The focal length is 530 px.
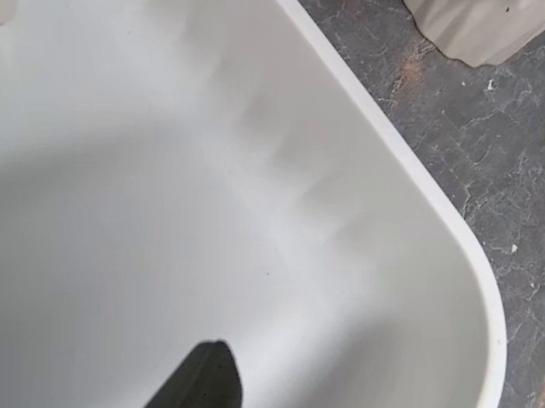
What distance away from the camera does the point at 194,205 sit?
0.232 metres

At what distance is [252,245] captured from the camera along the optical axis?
0.760 feet

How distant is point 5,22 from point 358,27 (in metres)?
0.167

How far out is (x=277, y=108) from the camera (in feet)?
0.686

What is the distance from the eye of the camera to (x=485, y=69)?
30.2 cm

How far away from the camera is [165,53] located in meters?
0.230

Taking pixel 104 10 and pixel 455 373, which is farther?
pixel 104 10

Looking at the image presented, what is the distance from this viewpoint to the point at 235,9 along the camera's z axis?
0.662 ft

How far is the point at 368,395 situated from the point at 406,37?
185 millimetres

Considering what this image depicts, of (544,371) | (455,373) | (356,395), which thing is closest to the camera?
(455,373)

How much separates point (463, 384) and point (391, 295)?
0.142ft

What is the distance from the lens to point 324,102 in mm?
194

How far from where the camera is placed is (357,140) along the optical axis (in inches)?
7.57

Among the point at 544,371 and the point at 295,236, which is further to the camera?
the point at 544,371

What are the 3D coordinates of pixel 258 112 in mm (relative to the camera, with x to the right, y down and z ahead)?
(-5, -35, 216)

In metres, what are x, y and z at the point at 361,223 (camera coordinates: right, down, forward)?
(0.036, 0.007, 0.206)

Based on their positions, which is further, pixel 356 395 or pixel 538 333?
pixel 538 333

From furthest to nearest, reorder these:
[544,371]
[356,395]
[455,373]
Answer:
[544,371]
[356,395]
[455,373]

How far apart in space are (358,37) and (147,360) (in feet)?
0.604

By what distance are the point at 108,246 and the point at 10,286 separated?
0.036 meters

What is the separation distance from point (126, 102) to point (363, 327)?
0.443 feet

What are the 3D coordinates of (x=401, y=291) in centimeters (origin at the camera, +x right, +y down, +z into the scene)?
(5.1, 3.2, 20.1)

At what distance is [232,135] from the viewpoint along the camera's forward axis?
226 millimetres
